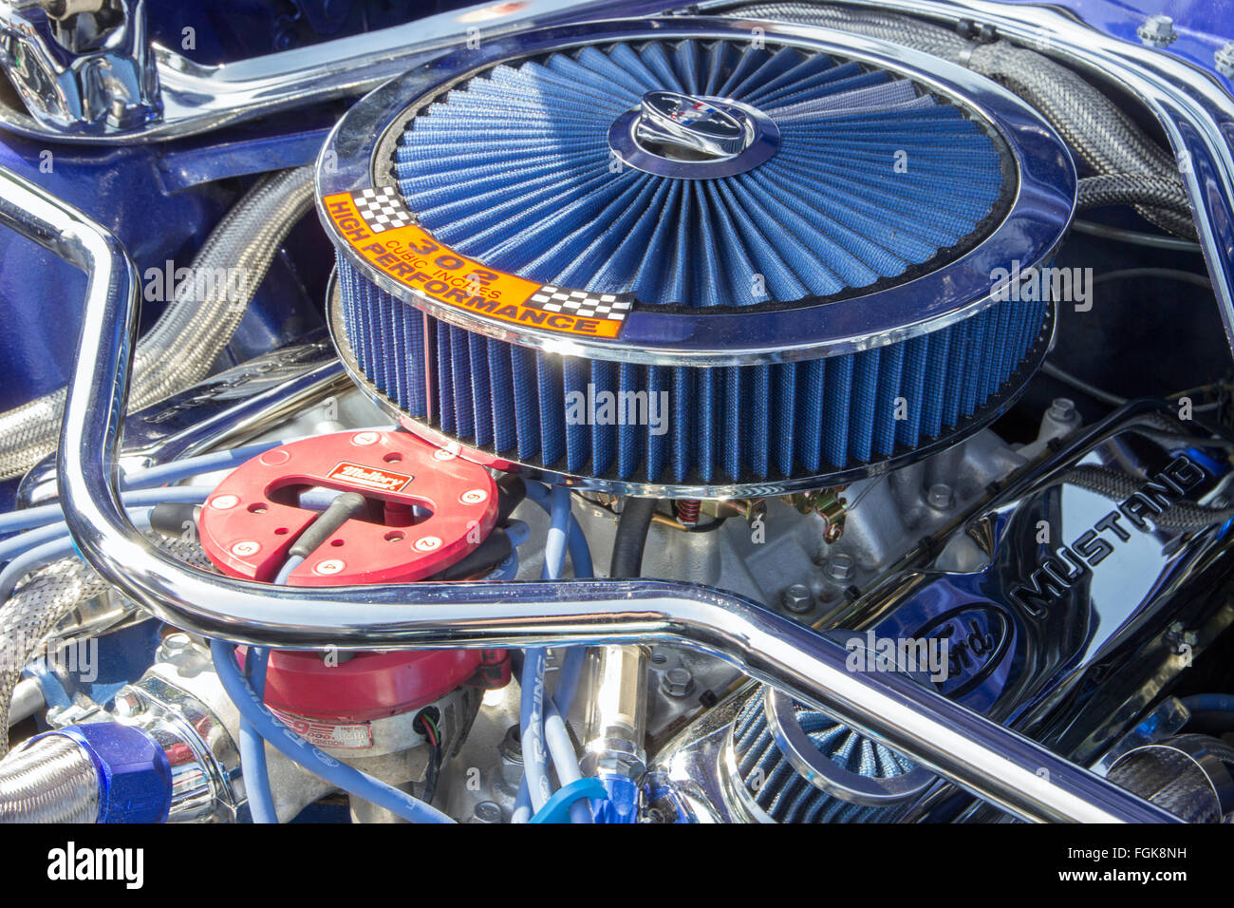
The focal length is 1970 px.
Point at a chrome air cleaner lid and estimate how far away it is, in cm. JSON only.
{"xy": [664, 165], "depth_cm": 94.9}
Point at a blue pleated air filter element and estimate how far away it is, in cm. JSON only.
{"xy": [699, 257], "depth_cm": 91.7}
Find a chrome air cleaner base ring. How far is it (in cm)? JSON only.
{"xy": [701, 487], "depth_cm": 88.6}
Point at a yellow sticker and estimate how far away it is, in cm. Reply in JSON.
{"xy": [465, 274], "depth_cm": 89.8}
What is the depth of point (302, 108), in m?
1.192
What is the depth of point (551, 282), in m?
0.895
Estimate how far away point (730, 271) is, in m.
0.906
